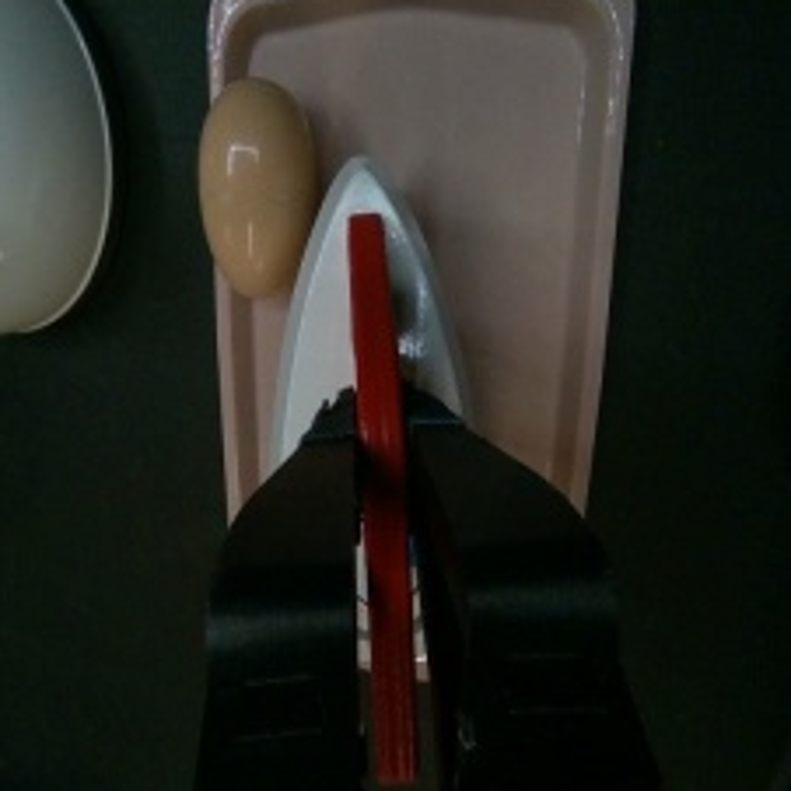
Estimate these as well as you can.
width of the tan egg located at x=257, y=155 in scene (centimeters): 4
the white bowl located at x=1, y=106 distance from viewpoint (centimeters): 20
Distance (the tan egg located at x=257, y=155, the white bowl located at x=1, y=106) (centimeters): 10
